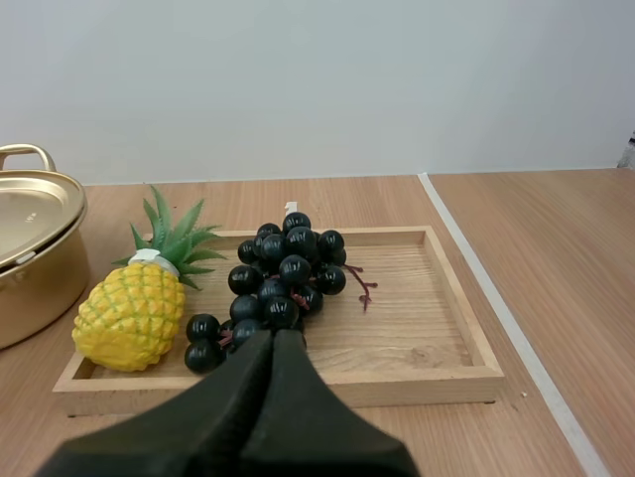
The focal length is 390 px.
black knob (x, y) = black knob not visible
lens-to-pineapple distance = 0.221 meters
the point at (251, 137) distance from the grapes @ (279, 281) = 0.253 meters
